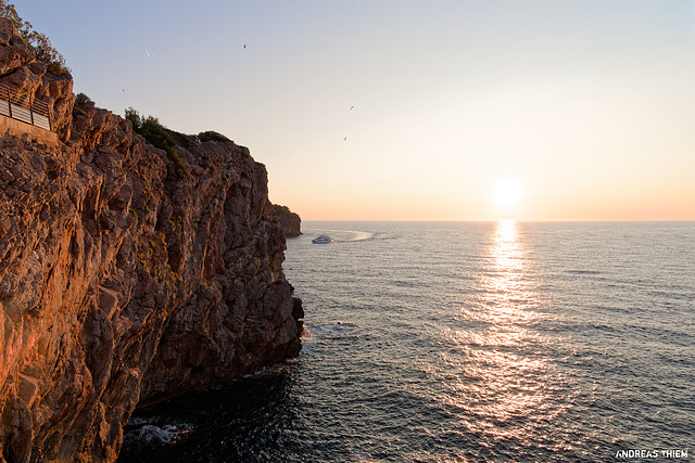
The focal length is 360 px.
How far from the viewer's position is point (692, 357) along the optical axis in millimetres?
45531

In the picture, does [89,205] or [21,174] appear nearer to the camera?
[21,174]

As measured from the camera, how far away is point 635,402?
1428 inches

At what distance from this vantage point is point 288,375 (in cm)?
4359

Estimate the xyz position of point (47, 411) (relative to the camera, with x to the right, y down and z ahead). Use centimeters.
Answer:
(-1636, 982, 1984)

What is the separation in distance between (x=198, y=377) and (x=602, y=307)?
6817 centimetres

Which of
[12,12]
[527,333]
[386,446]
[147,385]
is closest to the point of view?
[12,12]

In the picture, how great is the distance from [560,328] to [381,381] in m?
33.6

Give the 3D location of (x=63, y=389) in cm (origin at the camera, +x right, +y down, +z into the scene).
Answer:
(-1639, 915, 2102)

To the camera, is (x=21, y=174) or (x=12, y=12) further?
(x=12, y=12)

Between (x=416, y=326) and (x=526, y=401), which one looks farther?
(x=416, y=326)

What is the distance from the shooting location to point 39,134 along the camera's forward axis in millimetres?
19734

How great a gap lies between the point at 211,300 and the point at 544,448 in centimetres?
3434

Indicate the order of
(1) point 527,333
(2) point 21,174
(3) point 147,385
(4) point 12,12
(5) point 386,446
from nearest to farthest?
(2) point 21,174
(4) point 12,12
(5) point 386,446
(3) point 147,385
(1) point 527,333

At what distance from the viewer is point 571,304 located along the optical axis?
69562 mm

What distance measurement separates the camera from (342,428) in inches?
1297

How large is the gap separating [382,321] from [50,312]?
48.4 metres

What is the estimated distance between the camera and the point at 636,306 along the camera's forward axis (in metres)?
65.9

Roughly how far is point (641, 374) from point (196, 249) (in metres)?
52.0

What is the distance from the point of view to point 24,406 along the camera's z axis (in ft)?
57.0

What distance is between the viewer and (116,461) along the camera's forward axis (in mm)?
28203

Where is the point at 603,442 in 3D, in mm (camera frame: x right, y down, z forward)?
(21520, 17820, 30641)

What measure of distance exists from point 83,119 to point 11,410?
16.9 meters
